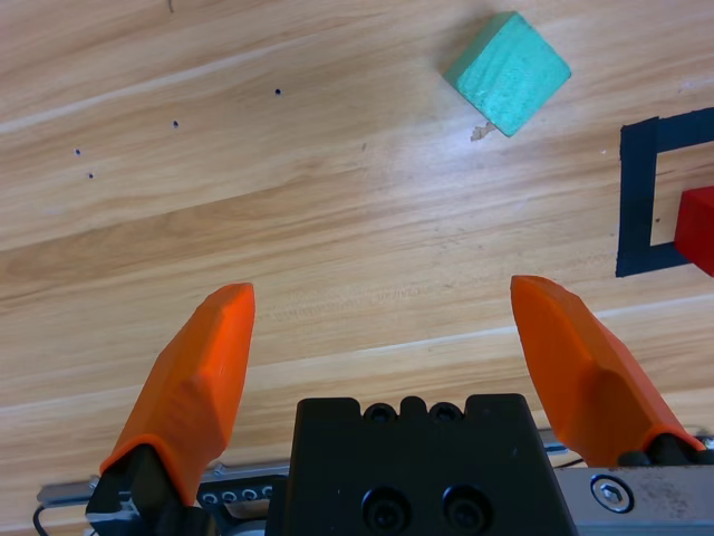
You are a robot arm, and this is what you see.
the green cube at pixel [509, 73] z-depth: 20.3 centimetres.
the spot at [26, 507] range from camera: 47.3 centimetres.
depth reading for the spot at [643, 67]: 23.5 centimetres.
